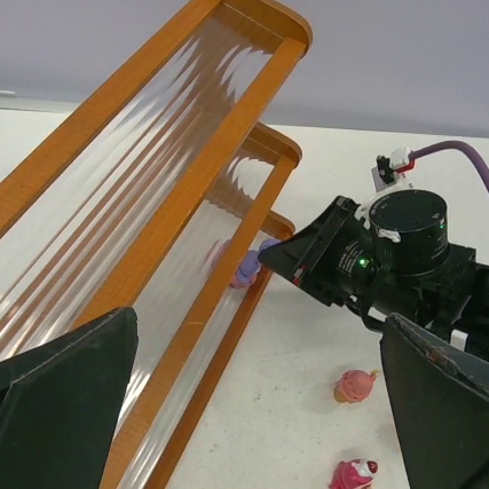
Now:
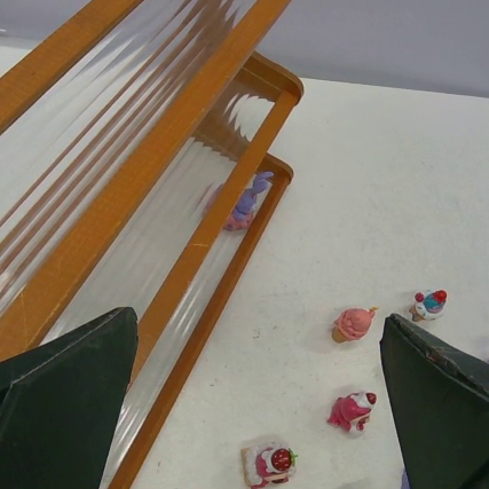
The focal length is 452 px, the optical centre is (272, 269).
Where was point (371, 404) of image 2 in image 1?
[372, 473]
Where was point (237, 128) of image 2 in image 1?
[240, 188]
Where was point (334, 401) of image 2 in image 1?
[336, 465]
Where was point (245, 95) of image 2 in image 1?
[246, 158]
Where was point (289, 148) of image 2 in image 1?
[290, 202]
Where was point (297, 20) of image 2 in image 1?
[299, 73]
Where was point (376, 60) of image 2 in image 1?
[379, 107]
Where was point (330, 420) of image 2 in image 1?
[332, 486]
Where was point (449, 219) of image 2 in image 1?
hidden
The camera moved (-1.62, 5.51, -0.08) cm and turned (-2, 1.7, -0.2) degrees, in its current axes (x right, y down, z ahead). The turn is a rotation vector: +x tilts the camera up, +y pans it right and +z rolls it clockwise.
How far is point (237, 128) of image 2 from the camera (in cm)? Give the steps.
In image 1: (240, 188)
Lens distortion: small
Corrected for the turn = (240, 188) rotated by (2, -1.7, 0.2) degrees = (227, 171)
Shift in y = 171 - 128 = 43 px
Pixels from centre = 171 - 269 = -98 px
Depth = (focal length * move down - pixels from centre * move ahead) / shift = (452 * 5.51 - (-98) * (-0.08)) / 43 = (2490.52 - 7.84) / 43 = 2482.68 / 43 = 57.7 cm
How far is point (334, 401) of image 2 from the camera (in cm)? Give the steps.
In image 1: (336, 465)
Lens distortion: small
Corrected for the turn = (336, 465) rotated by (2, -1.7, 0.2) degrees = (321, 446)
Shift in y = 446 - 401 = 45 px
Pixels from centre = 446 - 269 = 177 px
Depth = (focal length * move down - pixels from centre * move ahead) / shift = (452 * 5.51 - 177 * (-0.08)) / 45 = (2490.52 - (-14.16)) / 45 = 2504.68 / 45 = 55.7 cm
